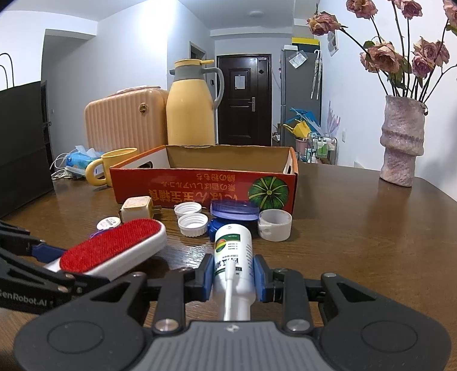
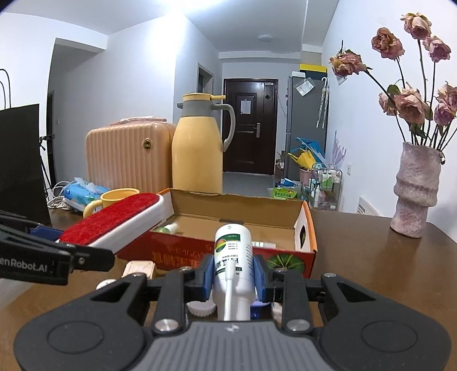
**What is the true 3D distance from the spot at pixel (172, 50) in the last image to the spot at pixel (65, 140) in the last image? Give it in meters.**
Approx. 2.58 m

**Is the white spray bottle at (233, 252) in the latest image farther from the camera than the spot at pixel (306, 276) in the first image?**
No

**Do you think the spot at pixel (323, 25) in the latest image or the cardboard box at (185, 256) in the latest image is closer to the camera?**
The cardboard box at (185, 256) in the latest image

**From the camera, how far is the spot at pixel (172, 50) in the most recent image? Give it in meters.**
Approx. 2.56 m

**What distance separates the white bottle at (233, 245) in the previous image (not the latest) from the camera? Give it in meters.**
Approx. 0.14 m

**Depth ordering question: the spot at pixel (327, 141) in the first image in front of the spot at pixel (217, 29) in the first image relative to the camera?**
Yes

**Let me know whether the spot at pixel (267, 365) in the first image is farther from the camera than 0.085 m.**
No

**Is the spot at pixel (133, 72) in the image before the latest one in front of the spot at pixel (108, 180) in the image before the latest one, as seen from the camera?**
No

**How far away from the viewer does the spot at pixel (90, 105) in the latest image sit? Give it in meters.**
Approx. 3.03 m

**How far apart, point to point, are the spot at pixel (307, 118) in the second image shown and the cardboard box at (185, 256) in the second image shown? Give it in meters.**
Approx. 2.96 m

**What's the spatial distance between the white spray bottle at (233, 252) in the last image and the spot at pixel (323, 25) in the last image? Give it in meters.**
Approx. 3.36 m

